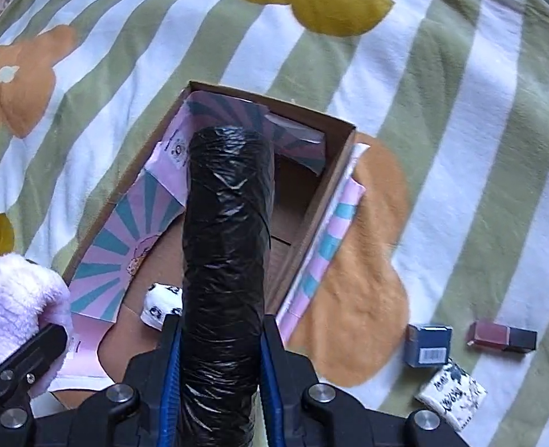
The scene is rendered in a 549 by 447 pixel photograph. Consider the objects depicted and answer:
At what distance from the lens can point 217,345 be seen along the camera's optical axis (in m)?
0.090

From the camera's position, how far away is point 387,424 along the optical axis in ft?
0.236

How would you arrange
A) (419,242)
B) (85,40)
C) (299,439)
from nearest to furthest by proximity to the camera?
(299,439) < (419,242) < (85,40)

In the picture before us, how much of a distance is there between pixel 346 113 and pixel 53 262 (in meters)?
0.402

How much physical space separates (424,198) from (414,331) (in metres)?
0.138

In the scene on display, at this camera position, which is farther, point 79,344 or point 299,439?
point 79,344

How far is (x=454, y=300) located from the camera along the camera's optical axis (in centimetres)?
32.1

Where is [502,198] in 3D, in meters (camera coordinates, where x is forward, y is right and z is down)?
(0.328, 0.256, -0.029)

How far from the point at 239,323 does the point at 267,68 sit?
379mm

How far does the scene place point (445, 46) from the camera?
1.179 ft

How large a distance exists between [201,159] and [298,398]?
0.073 m

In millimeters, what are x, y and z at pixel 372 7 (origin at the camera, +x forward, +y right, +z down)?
(391, 143, -285)

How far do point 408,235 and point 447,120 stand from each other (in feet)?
0.474

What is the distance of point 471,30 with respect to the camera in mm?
371

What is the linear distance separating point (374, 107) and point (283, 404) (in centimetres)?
36.8

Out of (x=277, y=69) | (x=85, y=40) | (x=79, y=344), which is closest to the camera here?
(x=79, y=344)

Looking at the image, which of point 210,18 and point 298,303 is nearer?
point 298,303

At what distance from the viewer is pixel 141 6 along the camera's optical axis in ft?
1.528

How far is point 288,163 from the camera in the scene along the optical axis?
14.70 inches

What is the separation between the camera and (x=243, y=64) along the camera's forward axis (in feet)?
1.345

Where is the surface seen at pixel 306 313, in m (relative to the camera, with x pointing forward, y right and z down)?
(0.329, 0.032, 0.086)

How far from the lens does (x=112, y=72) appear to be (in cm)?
44.2

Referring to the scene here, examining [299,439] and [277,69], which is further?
[277,69]
